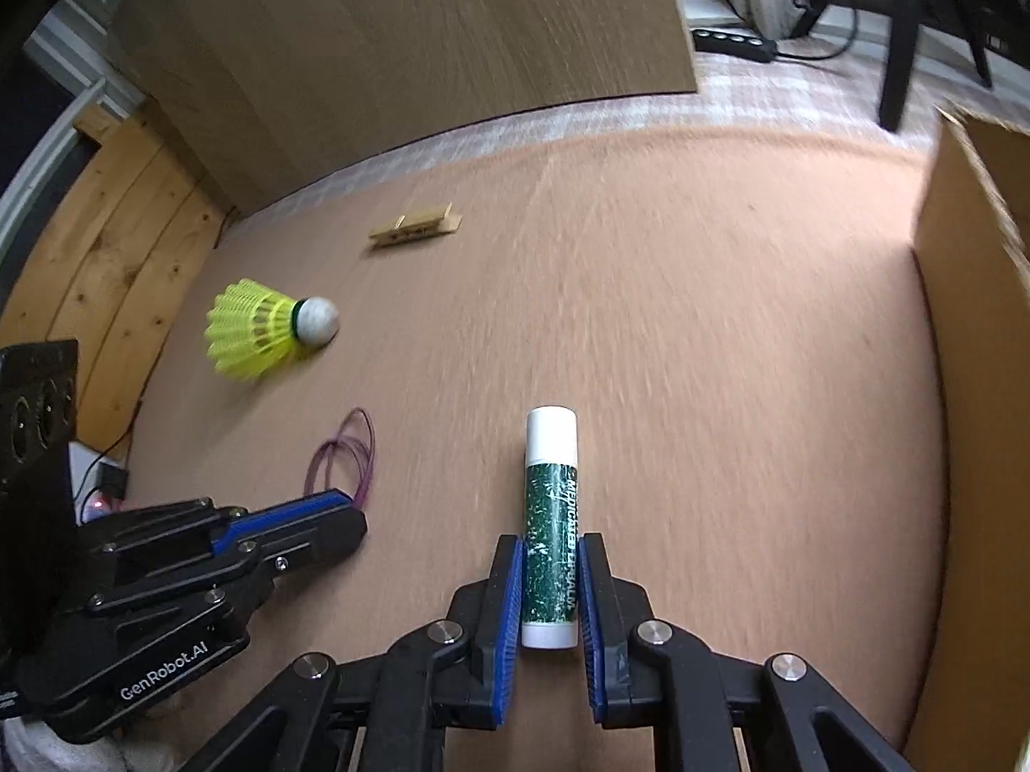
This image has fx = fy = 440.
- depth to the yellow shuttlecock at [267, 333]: 20.2 cm
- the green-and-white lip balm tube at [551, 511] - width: 1.5 cm
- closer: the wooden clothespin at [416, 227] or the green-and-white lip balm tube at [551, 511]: The green-and-white lip balm tube
